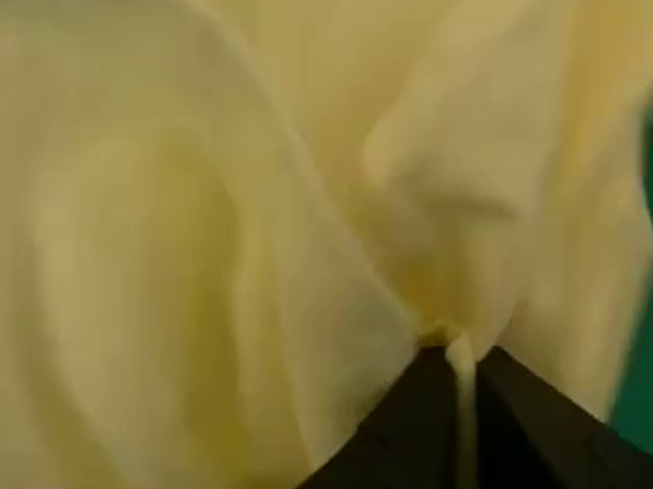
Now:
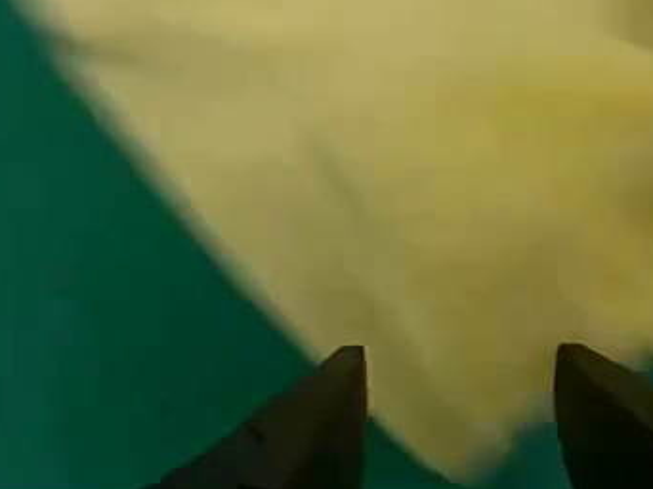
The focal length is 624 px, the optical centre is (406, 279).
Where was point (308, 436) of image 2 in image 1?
on the gripper
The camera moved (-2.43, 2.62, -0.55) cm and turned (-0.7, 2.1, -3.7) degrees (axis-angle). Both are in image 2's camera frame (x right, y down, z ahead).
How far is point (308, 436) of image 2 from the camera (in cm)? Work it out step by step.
In image 1: it moves with the camera, so can't triangulate
Estimated depth ≈ 7.1 cm
